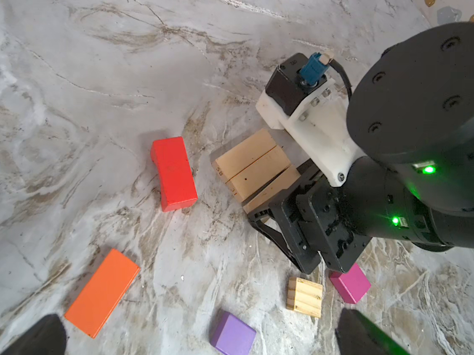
1. If I drag the purple cube @ <232, 336> straight toward the tan cube @ <305, 297>, which way does it move in the image, right or left?
Options: right | left
right
2. If this photo were turned upside down, which would then appear higher in it: the magenta cube @ <350, 283> or the red block @ <173, 174>?
Options: the red block | the magenta cube
the magenta cube
3. If the items were numbered upward starting from the bottom of the picture, which of the red block @ <173, 174> or the tan cube @ <305, 297> gets the smaller number?
Options: the tan cube | the red block
the tan cube
4. Suppose the picture is rotated 180 degrees. Which side of the gripper would the magenta cube @ <350, 283> then be on, right or left?
Options: right | left
left
5. Which way would a fan aimed from the magenta cube @ <350, 283> at the red block @ <173, 174> push the air, right or left as seen by the camera?
Options: left | right
left
6. If the photo is rotated 180 degrees, on which side of the orange block @ <103, 291> does the tan cube @ <305, 297> appear, left or right?
Options: right | left
left
